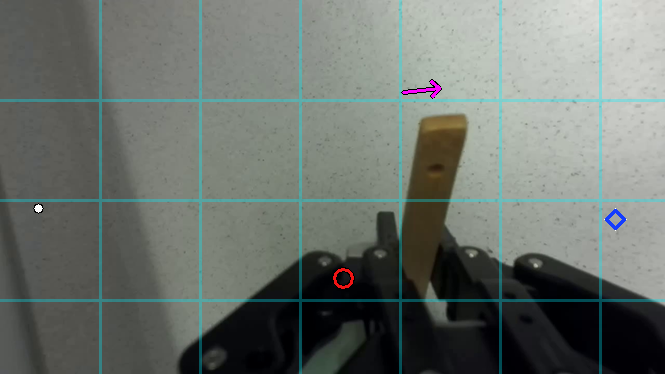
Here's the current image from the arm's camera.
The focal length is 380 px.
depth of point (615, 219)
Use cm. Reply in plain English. 25.4 centimeters or so.
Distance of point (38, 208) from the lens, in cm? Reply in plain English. 36.6 centimeters or so.
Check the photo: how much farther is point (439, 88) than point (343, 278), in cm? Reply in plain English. 17.7 centimeters, approximately.
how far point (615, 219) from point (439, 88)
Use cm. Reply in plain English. That's roughly 15.0 centimeters.
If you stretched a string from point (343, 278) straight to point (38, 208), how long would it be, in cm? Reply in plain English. Somewhere around 37.9 centimeters.
